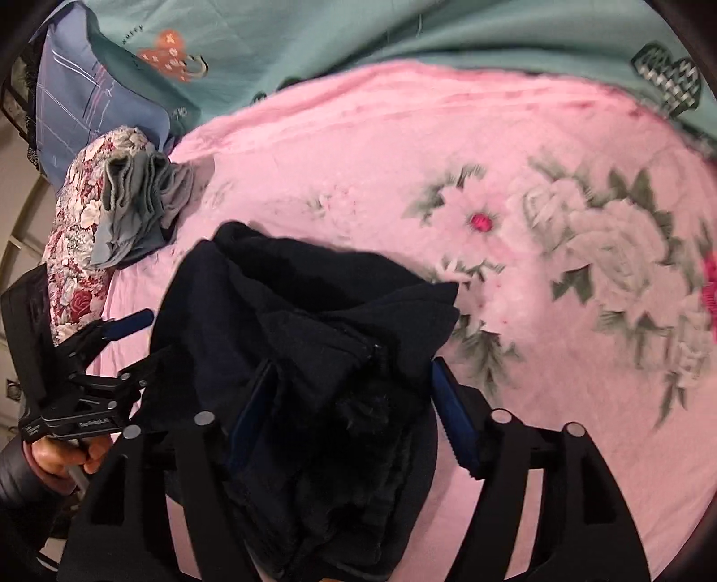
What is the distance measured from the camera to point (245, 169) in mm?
310

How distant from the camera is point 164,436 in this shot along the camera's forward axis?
0.210 ft

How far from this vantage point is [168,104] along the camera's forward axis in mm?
371

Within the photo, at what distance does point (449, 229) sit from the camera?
0.606 feet

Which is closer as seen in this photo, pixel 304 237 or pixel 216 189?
pixel 304 237

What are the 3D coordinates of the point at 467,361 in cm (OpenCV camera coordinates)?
(6.7, 4.0, 15.3)

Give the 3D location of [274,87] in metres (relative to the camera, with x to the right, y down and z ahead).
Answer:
(-0.120, -0.309, 0.313)

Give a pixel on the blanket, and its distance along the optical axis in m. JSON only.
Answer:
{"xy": [582, 233], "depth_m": 0.144}

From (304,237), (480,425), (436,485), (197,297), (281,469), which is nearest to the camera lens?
(480,425)

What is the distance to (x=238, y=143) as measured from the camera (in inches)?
13.28

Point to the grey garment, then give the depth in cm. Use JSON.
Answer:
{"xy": [134, 210], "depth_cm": 26.5}

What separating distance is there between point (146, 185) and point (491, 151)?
401 mm

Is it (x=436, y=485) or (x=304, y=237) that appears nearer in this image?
(x=436, y=485)

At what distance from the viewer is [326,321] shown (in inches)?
4.98

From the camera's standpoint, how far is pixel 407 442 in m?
0.103

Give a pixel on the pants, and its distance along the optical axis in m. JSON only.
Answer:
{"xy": [291, 323], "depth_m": 0.127}

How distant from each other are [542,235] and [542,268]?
26 mm

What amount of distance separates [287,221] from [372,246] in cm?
9.4

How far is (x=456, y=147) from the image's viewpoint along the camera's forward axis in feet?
0.664
